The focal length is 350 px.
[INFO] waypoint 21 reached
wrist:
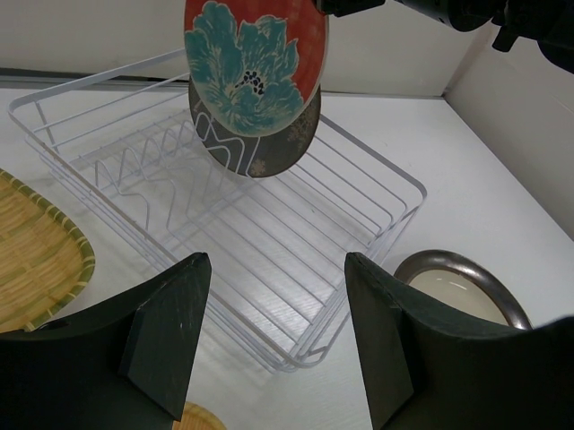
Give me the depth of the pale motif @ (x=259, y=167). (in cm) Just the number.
49.6
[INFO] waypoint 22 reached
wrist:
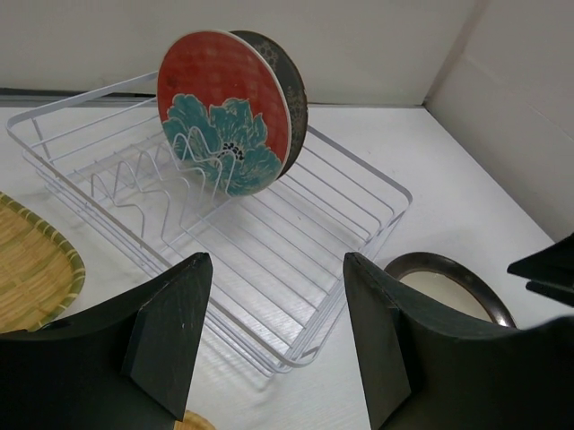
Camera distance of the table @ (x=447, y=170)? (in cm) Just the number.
77.5
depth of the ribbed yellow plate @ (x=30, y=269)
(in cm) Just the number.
37.3
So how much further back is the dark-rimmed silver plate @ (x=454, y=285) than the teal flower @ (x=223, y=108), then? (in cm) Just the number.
7.6
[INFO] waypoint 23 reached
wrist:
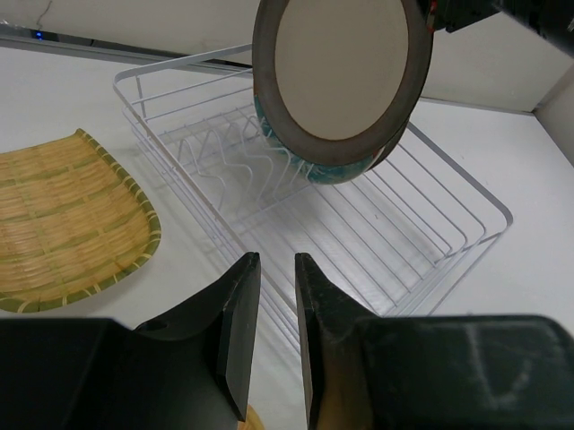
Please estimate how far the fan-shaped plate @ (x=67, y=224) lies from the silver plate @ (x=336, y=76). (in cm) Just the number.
32.6
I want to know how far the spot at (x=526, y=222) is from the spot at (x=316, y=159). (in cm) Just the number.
44.2
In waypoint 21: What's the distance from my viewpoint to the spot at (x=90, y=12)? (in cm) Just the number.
52.1
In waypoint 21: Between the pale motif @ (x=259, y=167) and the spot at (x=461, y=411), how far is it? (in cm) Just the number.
45.7
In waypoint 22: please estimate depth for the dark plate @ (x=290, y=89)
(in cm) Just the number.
41.0
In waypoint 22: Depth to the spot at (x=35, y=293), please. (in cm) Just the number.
36.0
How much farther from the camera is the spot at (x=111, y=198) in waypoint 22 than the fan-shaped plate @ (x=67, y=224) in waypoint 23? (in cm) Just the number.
9.2
